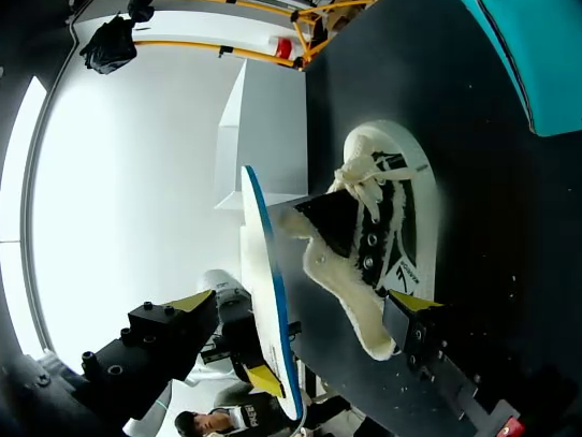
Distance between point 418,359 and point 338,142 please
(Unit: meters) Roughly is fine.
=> 0.33 meters
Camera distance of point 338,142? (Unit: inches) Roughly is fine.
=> 14 inches
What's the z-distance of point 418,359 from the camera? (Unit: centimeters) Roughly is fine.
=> 7 centimeters
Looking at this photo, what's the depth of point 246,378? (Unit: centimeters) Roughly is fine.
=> 24 centimeters
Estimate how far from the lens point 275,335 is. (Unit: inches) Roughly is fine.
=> 6 inches
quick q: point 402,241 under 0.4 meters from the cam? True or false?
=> true
